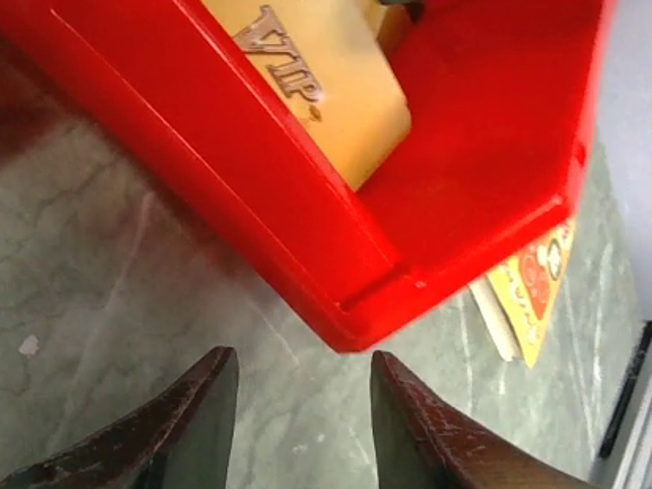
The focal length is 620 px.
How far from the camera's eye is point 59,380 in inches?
5.08

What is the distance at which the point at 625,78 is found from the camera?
0.437 metres

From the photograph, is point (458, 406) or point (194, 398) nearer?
point (194, 398)

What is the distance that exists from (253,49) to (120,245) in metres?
0.057

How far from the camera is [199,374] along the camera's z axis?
4.67 inches

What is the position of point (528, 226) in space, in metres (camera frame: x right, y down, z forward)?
(0.042, -0.004, 0.129)

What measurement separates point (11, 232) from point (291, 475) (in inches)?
4.06

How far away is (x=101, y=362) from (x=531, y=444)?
23.6 cm

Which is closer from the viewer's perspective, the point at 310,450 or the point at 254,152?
the point at 254,152

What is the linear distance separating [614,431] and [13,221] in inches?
16.28

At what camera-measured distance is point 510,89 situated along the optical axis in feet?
0.555

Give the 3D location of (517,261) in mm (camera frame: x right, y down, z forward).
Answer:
(85, 8, 278)

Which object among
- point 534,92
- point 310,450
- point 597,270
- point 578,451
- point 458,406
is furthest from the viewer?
point 597,270

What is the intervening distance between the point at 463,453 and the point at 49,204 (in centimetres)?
10.0

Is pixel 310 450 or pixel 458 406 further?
pixel 458 406

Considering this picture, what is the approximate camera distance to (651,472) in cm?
45.0

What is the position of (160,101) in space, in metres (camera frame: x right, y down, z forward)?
(-0.028, -0.024, 0.104)

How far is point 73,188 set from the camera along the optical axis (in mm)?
136

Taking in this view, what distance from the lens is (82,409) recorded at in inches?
5.20

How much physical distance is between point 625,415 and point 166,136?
43.4 cm

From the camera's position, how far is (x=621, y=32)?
426mm

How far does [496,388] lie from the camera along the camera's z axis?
279mm

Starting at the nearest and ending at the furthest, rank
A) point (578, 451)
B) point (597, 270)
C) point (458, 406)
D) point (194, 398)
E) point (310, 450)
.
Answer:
point (194, 398), point (310, 450), point (458, 406), point (578, 451), point (597, 270)
